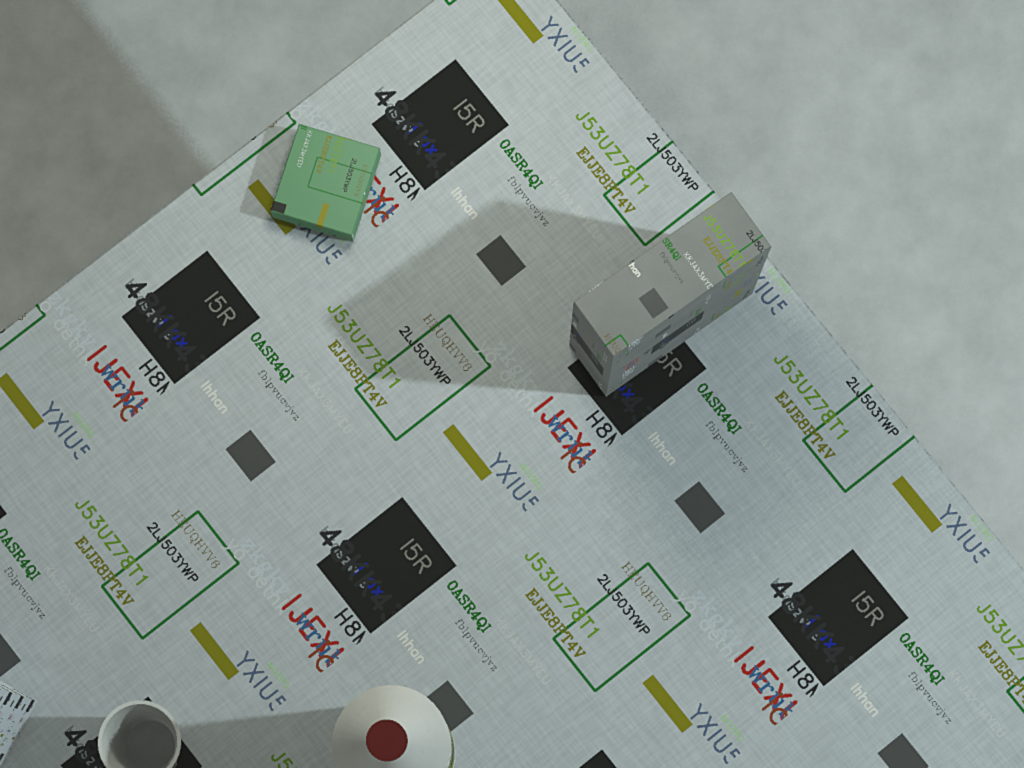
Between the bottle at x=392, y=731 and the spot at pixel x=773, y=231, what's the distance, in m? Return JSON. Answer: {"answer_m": 1.15}
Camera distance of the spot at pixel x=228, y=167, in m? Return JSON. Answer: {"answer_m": 2.71}
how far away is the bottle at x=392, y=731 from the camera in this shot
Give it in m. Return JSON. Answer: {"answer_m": 2.33}
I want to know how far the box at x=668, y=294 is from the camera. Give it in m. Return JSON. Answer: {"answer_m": 2.48}
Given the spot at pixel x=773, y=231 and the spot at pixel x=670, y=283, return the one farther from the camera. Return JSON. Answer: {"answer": "spot at pixel x=773, y=231"}
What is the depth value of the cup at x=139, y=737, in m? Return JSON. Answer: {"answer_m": 2.63}
